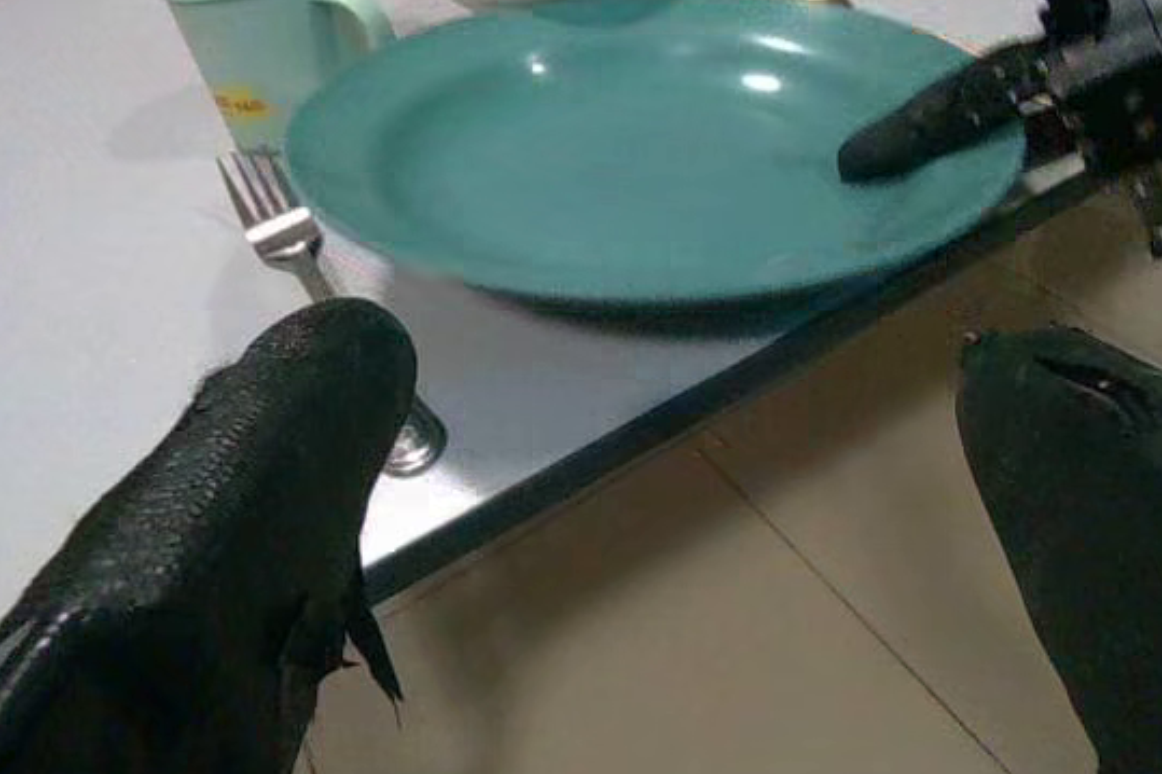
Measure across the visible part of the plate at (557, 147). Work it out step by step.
True span ~ 23.3 cm
Opposite edges: (287, 147), (1022, 147)
Span in the image = 1022 - 287 = 735 px
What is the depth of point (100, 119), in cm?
45.1
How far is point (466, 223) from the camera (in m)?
0.309
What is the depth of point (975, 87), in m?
0.263
